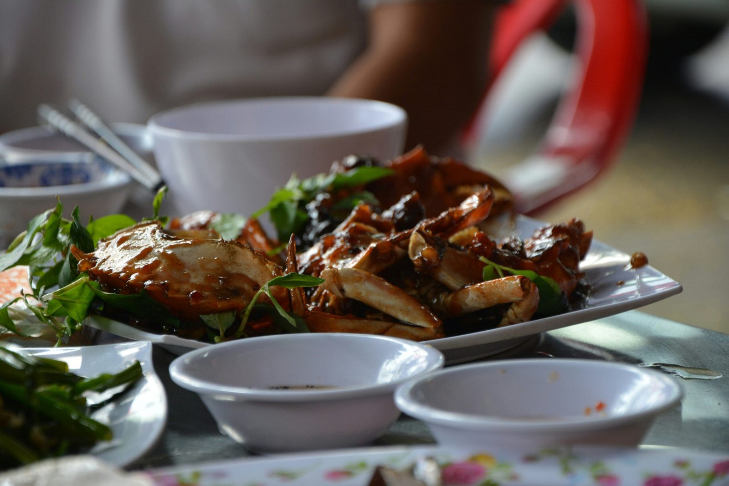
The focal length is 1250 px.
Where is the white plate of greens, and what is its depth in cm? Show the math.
Position in the image: (125, 407)
Edges: (87, 346), (151, 447)
Span in pixels = √((151 - 87)² + (447 - 346)²) = 120 px
Physical span ≈ 4.1 cm
Depth = focal length · physical span / span in pixels = 1250 · 4.1 / 120 = 42.7 cm
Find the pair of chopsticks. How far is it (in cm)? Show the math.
Position in the image: (102, 143)
Edges: (42, 104), (163, 184)
Span in pixels = √((163 - 42)² + (184 - 104)²) = 145 px
Physical span ≈ 9.1 cm
Depth = focal length · physical span / span in pixels = 1250 · 9.1 / 145 = 78.4 cm
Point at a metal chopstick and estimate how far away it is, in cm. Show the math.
Position in the image: (98, 146)
Edges: (38, 107), (159, 187)
Span in pixels = √((159 - 38)² + (187 - 107)²) = 145 px
Physical span ≈ 9.0 cm
Depth = focal length · physical span / span in pixels = 1250 · 9.0 / 145 = 77.6 cm
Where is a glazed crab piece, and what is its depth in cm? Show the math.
Position in the image: (180, 269)
Edges: (72, 252), (285, 291)
Span in pixels = √((285 - 72)² + (291 - 252)²) = 217 px
Physical span ≈ 8.7 cm
Depth = focal length · physical span / span in pixels = 1250 · 8.7 / 217 = 50.1 cm
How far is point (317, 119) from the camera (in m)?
0.807
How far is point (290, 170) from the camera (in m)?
0.710
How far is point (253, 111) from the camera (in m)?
0.811
